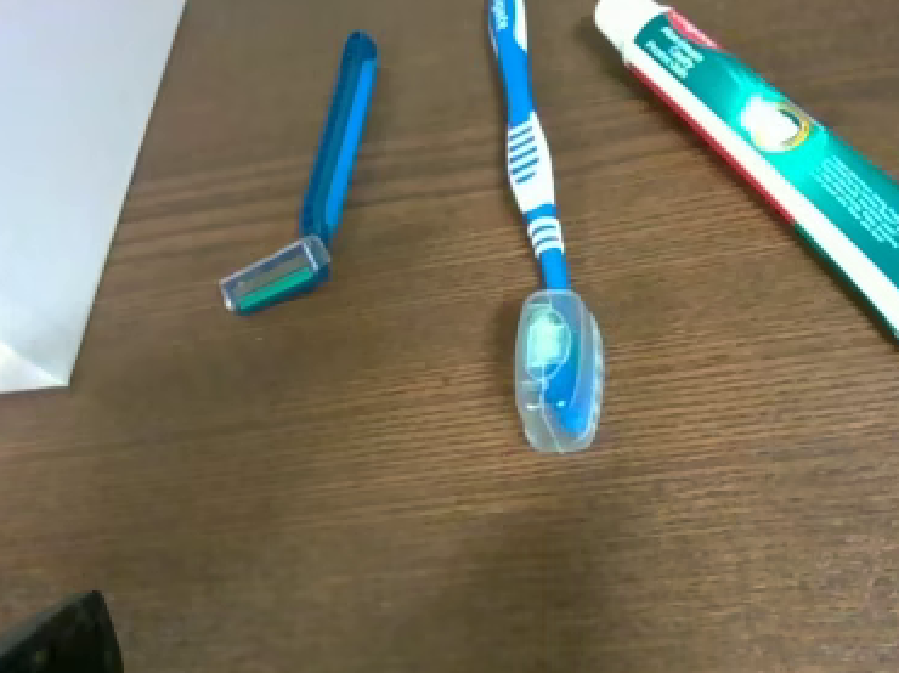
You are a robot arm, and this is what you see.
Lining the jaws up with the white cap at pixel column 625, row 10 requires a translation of 3.9 centimeters right and 6.5 centimeters up.
